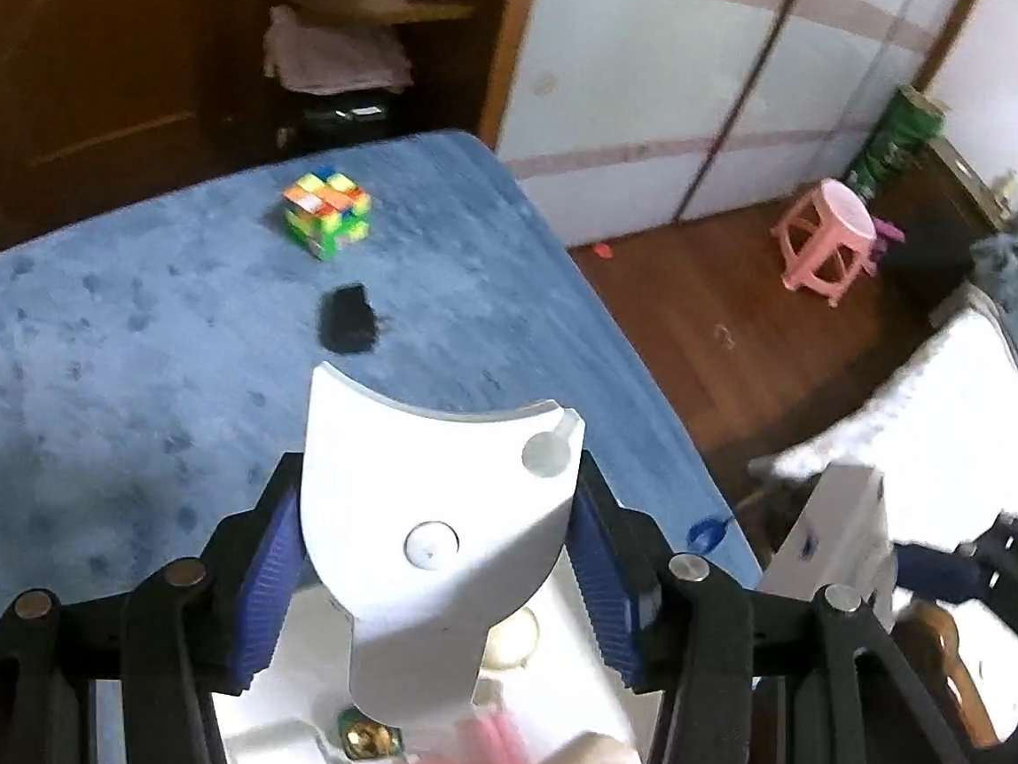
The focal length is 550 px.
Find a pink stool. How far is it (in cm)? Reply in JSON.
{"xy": [830, 237], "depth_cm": 131.3}
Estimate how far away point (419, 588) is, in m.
0.096
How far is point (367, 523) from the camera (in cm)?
9.5
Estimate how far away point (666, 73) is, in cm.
99.8
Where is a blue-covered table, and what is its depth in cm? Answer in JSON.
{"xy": [103, 370], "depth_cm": 40.5}
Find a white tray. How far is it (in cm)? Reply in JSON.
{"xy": [271, 726], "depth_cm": 27.8}
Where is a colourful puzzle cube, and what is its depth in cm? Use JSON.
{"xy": [326, 215], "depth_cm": 45.4}
